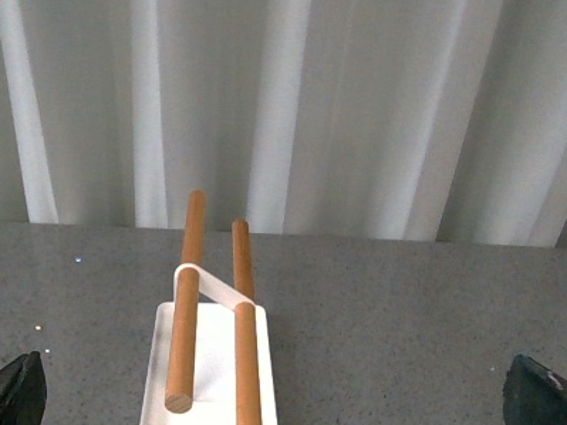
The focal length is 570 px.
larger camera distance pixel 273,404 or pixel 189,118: pixel 189,118
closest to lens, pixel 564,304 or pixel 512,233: pixel 564,304
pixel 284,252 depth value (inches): 27.5
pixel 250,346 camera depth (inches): 13.8
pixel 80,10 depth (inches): 23.8
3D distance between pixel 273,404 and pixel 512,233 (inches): 17.5
